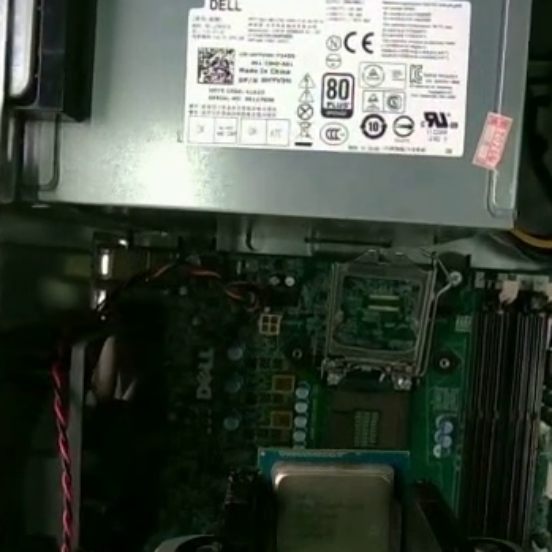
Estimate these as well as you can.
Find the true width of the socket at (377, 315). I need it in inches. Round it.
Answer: 2 in
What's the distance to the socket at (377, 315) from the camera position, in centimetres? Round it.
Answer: 32 cm
